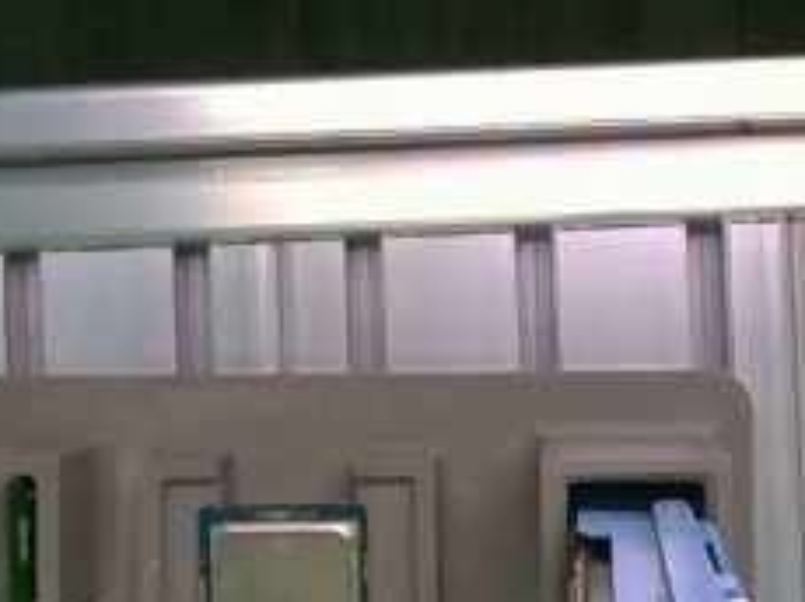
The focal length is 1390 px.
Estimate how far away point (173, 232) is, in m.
0.319
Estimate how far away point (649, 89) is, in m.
0.321
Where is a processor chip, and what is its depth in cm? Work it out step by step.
Pixel: (285, 572)
Edges: (204, 589), (362, 589)
Apparent size = 362 − 204 = 158 px
Actual size ≈ 3.4 cm
Distance = focal length × actual size / apparent size = 1390 × 3.4 / 158 = 29.9 cm
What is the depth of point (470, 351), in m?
0.319
